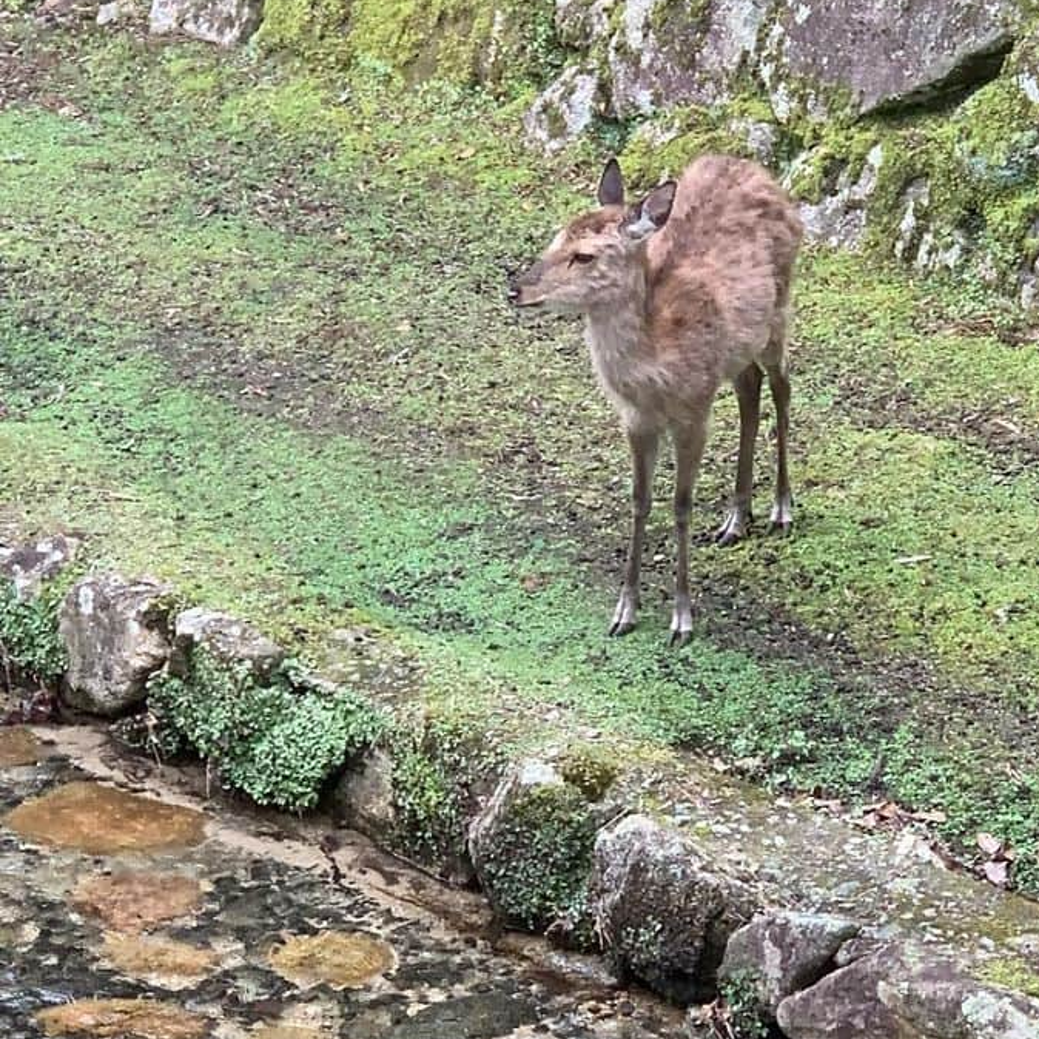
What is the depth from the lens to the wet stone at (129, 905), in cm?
653.9
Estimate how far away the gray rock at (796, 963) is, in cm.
589.1
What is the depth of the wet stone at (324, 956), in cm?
634.4
